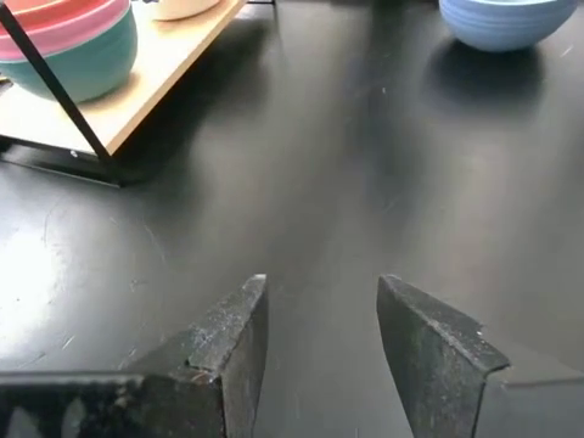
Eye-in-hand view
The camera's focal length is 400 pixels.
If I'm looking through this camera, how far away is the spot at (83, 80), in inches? 14.8 in
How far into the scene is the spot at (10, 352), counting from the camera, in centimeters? 30.3 cm
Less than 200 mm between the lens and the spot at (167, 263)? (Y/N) N
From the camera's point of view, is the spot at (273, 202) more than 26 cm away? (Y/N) Y
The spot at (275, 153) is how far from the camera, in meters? 0.398 m
